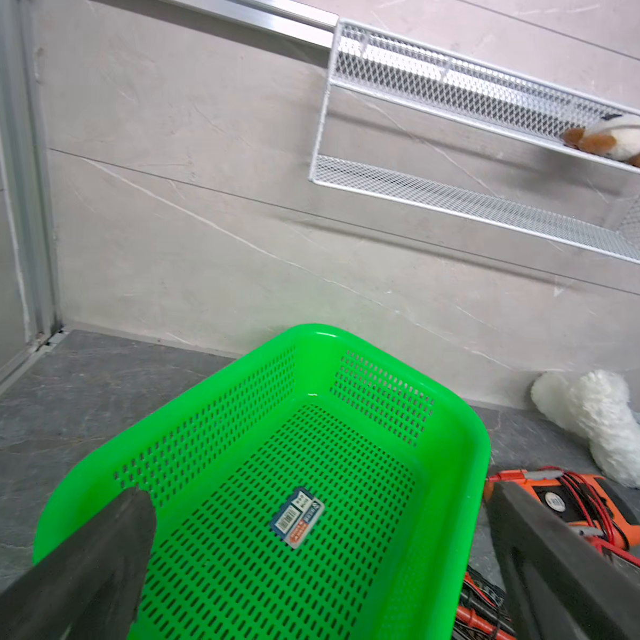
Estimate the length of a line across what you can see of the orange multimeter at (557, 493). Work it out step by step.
Physical size ≈ 16.4 cm
Edge pixels: (500, 472), (639, 523)
Size in the image = √((639 − 500)² + (523 − 472)²) = 148 px
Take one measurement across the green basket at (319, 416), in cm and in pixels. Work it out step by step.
Physical size ≈ 34.3 cm
Edge pixels: (62, 480), (482, 482)
Size in the image = √((482 − 62)² + (482 − 480)²) = 420 px
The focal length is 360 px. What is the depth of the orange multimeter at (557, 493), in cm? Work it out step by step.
Distance = focal length × physical size / size in the image = 360 × 16.4 / 148 = 39.9 cm
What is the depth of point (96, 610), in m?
0.068
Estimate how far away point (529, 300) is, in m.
0.552
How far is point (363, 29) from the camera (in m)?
0.329
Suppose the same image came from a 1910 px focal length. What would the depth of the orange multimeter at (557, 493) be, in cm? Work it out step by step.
Distance = focal length × physical size / size in the image = 1910 × 16.4 / 148 = 211.6 cm
